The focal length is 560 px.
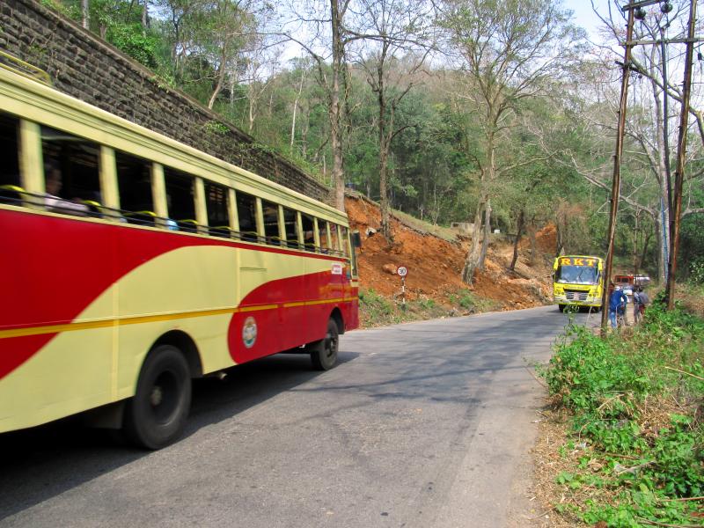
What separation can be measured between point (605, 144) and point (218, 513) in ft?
115

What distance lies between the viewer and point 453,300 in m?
30.2

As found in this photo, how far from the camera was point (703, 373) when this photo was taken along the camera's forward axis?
20.5 feet

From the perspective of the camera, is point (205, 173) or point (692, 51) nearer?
point (205, 173)

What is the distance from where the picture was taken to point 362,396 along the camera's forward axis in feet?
26.6

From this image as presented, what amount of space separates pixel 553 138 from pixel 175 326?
3252 centimetres

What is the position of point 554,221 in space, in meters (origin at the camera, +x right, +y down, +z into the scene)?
(19.07, -4.01, 52.97)

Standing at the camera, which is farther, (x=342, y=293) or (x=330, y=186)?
(x=330, y=186)

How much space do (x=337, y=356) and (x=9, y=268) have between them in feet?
27.4

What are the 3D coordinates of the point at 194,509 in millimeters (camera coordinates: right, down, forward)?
(-1152, 1804, 4133)

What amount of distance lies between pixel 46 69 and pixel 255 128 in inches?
594

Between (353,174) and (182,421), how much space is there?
4643 cm

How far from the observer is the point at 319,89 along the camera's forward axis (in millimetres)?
46688

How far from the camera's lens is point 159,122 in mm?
13898

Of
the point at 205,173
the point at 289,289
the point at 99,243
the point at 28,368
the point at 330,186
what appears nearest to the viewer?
the point at 28,368

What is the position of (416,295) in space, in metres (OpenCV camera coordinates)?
(3.27, 1.58, 28.50)

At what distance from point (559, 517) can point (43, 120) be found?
484 cm

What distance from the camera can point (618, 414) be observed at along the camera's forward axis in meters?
6.07

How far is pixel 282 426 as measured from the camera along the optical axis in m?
6.44

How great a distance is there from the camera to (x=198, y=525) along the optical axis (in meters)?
3.87

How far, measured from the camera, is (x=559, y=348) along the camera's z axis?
776 centimetres

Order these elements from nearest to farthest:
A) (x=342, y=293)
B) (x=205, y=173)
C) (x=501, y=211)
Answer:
(x=205, y=173) → (x=342, y=293) → (x=501, y=211)

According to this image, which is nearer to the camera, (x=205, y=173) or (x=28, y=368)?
(x=28, y=368)
